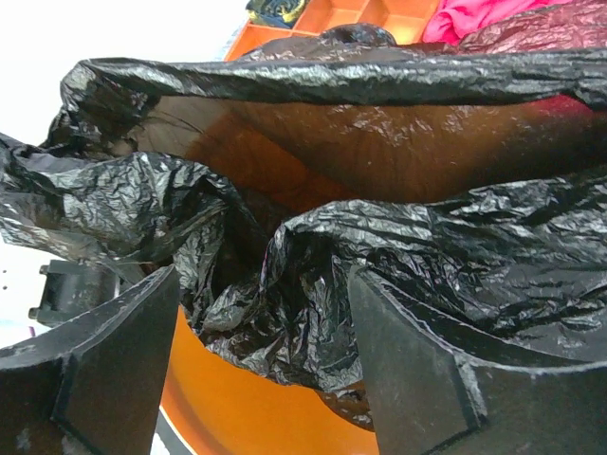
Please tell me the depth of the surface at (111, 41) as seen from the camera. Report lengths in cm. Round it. 61 centimetres
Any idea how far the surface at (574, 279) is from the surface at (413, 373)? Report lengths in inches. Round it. 3 inches
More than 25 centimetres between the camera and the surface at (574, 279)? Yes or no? no
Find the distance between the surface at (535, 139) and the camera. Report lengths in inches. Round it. 6 inches
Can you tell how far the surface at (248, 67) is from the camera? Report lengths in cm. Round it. 14 centimetres
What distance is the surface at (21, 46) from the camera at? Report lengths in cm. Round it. 53 centimetres
